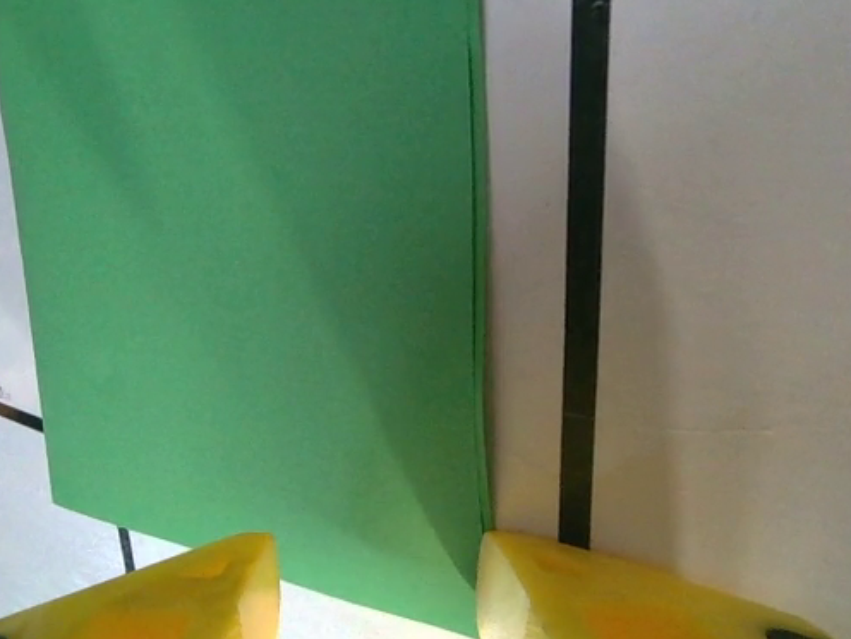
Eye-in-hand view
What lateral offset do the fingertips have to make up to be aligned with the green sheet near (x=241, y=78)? Roughly 2.0 centimeters to the left for the green sheet near (x=241, y=78).
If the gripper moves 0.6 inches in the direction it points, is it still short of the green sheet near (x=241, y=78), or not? Yes.
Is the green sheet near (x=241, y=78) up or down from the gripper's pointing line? To aim directly at the green sheet near (x=241, y=78), the end effector must shift, in its own frame, up.
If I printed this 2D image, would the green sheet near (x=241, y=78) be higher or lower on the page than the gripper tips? In the 2D image, the green sheet near (x=241, y=78) appears higher than the gripper tips.
